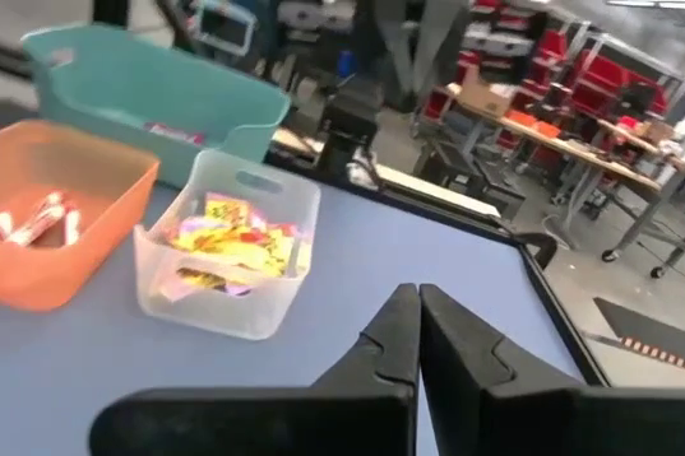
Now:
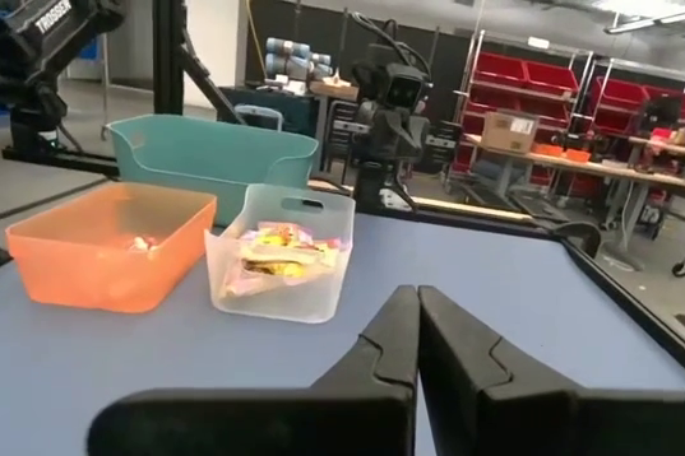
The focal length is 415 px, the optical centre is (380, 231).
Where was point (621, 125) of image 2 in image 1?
[595, 105]
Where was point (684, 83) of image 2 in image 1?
[662, 75]
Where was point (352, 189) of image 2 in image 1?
[319, 150]
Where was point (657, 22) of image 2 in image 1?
[656, 4]
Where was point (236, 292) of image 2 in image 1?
[168, 296]
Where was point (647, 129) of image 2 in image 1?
[617, 114]
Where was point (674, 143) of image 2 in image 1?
[636, 135]
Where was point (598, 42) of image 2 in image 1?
[596, 9]
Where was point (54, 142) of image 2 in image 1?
out of view
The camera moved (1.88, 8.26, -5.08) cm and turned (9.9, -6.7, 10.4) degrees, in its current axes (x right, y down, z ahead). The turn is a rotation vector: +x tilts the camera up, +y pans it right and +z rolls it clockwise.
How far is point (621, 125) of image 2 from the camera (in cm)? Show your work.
Same point in image 1: (595, 105)
Lens distortion: small
With the camera's turn undone = (595, 105) rotated by (-9.9, 6.7, -10.4) degrees = (628, 133)
Shift in y = 133 − 125 = 8 px, too small to triangulate
Depth by eye ≈ 417.5 cm
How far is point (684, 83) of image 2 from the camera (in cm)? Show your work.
Same point in image 1: (662, 75)
Lens distortion: small
With the camera's turn undone = (662, 75) rotated by (-9.9, 6.7, -10.4) degrees = (690, 90)
Shift in y = 90 − 83 = 7 px, too small to triangulate
Depth by eye ≈ 444.8 cm
